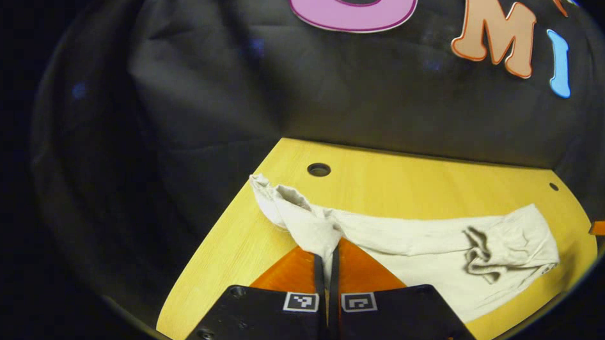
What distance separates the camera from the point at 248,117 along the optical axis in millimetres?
501

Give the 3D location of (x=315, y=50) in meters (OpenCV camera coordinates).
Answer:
(0.020, -0.289, 0.370)

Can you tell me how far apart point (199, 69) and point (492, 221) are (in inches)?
29.61

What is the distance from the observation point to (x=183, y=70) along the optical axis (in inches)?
15.48

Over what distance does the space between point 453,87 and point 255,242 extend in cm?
53.5

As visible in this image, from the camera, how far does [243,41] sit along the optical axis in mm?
362

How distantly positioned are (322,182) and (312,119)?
0.19 meters

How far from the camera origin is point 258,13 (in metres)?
0.31

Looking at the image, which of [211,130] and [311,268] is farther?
[211,130]

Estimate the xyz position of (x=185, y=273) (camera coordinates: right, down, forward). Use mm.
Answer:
(-164, 163, 211)

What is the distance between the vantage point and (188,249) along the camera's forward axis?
0.69 m

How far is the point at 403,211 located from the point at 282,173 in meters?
0.26

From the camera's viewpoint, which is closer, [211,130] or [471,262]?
[471,262]

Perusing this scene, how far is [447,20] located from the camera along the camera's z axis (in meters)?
0.23

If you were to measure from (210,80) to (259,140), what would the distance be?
22.6cm

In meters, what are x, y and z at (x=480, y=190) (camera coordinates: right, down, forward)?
(0.429, 0.073, 0.360)

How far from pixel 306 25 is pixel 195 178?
1.975ft

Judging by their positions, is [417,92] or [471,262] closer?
[471,262]

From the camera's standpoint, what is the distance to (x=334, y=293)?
0.08 metres

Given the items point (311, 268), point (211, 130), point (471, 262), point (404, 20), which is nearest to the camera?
point (311, 268)

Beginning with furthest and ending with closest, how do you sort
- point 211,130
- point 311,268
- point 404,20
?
point 211,130 > point 404,20 > point 311,268

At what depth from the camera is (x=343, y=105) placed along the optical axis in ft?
1.50

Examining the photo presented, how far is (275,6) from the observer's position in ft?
0.98
